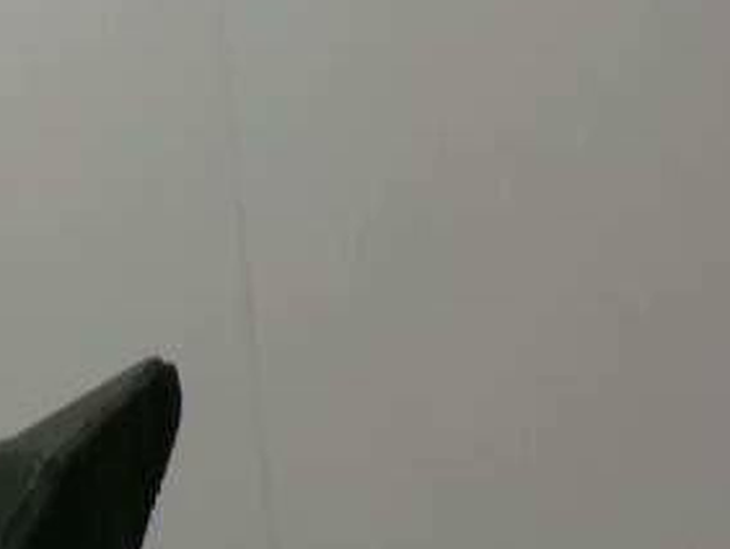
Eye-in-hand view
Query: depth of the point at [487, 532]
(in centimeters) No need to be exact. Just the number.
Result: 61
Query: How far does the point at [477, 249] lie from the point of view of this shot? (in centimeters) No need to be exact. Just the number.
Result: 62
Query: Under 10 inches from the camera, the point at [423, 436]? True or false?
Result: false
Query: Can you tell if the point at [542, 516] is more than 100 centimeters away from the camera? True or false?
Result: false
